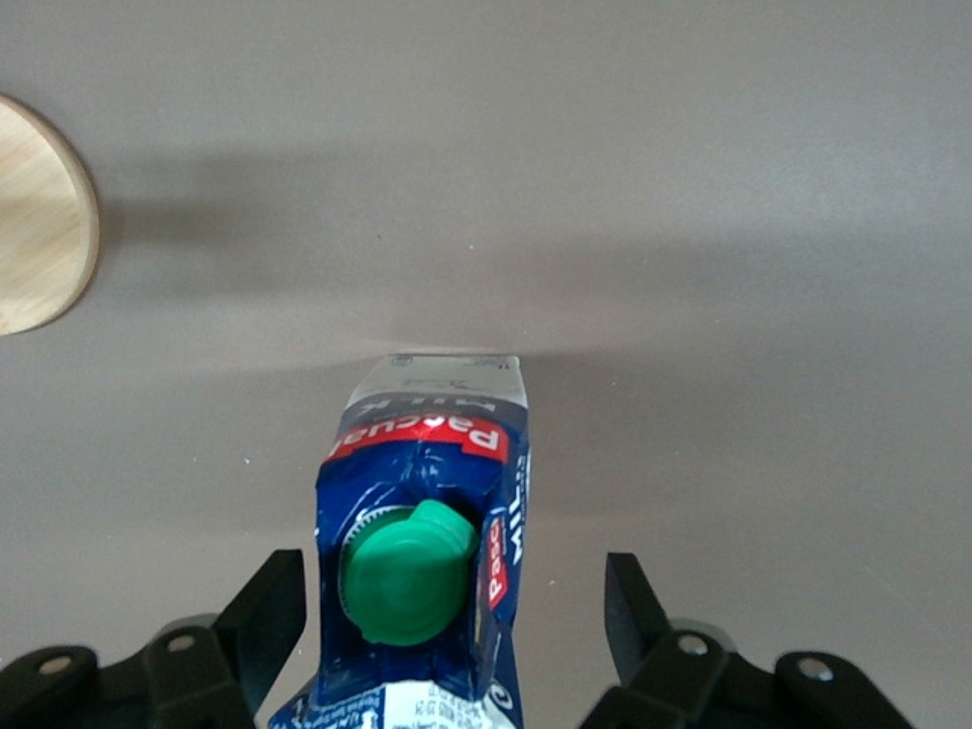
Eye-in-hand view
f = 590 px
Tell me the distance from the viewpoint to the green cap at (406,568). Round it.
14 cm
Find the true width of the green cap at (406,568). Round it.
3 cm
